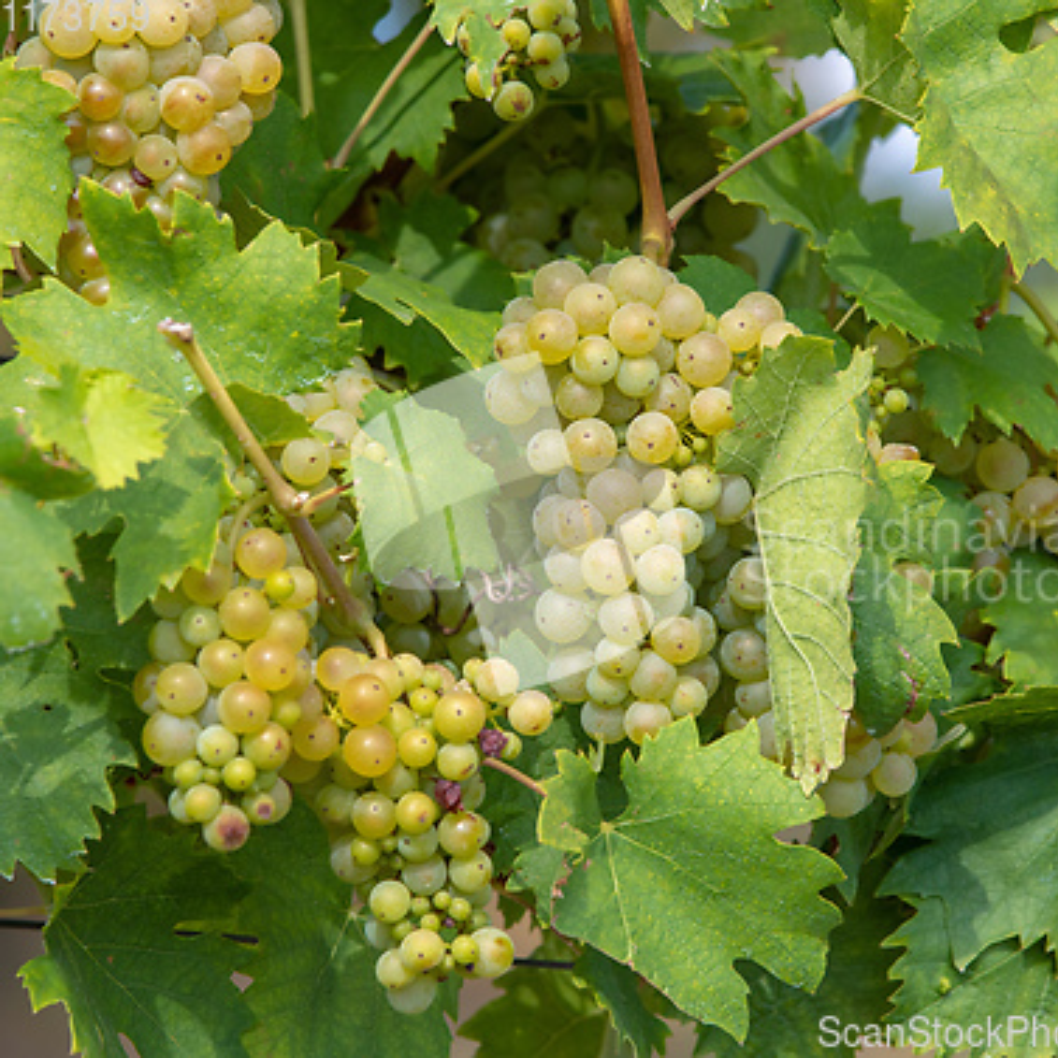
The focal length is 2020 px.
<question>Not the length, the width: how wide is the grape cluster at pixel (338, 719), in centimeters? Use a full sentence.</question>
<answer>The span of the grape cluster at pixel (338, 719) from edge to edge is 10.4 cm.</answer>
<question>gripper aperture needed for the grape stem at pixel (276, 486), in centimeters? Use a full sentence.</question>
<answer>In reality, the grape stem at pixel (276, 486) is 0.5 cm wide.</answer>
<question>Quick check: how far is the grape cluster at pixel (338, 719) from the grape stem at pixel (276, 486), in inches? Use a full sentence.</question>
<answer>The Euclidean distance from the grape cluster at pixel (338, 719) to the grape stem at pixel (276, 486) measures 2.8 in.</answer>
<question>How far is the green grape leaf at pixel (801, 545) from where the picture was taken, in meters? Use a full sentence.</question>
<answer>The green grape leaf at pixel (801, 545) lies at roughly 0.596 m from the camera.</answer>
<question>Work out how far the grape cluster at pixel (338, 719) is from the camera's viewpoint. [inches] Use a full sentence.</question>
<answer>Relative to the camera, the grape cluster at pixel (338, 719) sits at a depth of 23.0 in.</answer>
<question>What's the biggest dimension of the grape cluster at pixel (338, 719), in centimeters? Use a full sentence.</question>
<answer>Lengthwise, the grape cluster at pixel (338, 719) comes in at around 15.8 cm.</answer>
